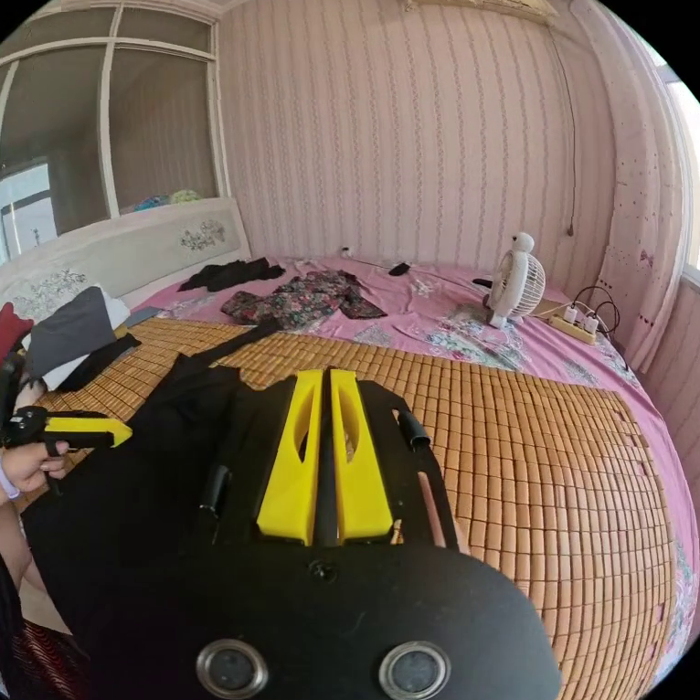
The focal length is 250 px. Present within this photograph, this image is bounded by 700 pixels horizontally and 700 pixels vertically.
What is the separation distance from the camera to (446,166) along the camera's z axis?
4.063ft

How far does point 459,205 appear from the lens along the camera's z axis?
4.379ft

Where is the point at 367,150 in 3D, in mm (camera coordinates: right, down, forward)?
(137, -1227, 1311)

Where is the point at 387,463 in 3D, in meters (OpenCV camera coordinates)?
(0.012, 0.034, 0.072)

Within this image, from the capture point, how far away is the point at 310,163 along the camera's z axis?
1436mm

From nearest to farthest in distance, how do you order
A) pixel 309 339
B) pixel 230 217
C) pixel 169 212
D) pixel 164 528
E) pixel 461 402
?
pixel 164 528
pixel 461 402
pixel 309 339
pixel 169 212
pixel 230 217

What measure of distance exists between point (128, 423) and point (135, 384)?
0.187 metres

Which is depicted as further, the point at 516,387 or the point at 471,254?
the point at 471,254

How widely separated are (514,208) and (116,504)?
1.988m

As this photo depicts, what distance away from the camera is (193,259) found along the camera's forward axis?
4.518ft

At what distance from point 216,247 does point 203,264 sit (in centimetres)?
18.0

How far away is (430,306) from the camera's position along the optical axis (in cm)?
90.2

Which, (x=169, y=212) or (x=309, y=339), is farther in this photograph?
(x=169, y=212)

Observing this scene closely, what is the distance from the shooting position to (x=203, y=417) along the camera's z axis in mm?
419

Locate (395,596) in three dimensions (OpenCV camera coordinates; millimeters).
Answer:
(11, 49, 36)

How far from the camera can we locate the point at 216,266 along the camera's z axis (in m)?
1.351

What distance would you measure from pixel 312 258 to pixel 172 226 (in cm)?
93.6

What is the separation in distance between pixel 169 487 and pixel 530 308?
3.356 feet

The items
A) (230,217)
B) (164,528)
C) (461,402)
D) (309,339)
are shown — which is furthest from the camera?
(230,217)

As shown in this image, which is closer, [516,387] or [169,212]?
[516,387]

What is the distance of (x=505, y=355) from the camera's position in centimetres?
62.8

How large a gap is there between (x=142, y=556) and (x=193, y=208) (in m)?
1.806

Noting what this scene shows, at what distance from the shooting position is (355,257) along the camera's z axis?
1652 mm
